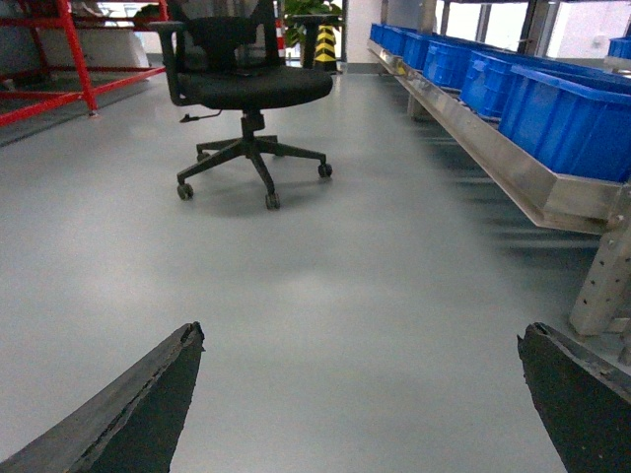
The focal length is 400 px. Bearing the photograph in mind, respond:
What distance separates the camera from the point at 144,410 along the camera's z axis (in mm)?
78

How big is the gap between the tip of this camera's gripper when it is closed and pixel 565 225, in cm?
86.6

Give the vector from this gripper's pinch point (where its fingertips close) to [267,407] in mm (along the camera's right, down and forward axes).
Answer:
(-113, 285, 645)

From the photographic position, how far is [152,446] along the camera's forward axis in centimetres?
8.1

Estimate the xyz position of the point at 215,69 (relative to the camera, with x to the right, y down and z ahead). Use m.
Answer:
(-0.429, -0.703, 1.575)

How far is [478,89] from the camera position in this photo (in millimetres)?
1271

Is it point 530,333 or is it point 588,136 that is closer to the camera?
point 530,333

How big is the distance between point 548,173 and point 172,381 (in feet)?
2.780

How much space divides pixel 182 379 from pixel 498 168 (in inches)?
40.68

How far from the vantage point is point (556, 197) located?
0.759 metres

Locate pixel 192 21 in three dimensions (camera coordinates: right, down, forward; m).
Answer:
(-0.483, -0.834, 1.461)

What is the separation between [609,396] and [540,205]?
82.5 cm

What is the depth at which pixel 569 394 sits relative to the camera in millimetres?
80

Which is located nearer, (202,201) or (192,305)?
(192,305)

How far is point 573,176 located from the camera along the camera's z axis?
29.72 inches

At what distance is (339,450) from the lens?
2.215 feet

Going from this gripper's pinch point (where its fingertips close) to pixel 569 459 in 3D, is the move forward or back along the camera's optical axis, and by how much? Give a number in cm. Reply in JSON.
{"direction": "back", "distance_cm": 1.8}

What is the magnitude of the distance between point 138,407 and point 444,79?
1.737 metres

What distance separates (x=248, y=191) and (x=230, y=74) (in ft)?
1.464

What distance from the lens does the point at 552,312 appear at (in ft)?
3.211

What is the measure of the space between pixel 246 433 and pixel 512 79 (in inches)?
44.46

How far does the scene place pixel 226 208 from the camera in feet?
4.838

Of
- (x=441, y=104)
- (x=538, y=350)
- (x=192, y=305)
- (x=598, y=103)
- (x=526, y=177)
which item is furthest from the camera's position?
(x=441, y=104)

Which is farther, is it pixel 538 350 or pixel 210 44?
pixel 210 44

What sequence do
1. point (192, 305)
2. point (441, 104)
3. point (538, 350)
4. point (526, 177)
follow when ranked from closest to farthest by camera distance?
point (538, 350)
point (526, 177)
point (192, 305)
point (441, 104)

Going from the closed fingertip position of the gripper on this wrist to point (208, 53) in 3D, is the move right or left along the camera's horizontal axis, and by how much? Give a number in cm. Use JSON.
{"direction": "left", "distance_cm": 45.4}

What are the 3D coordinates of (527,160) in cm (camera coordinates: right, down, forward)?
(44.0, -18.2, 84.4)
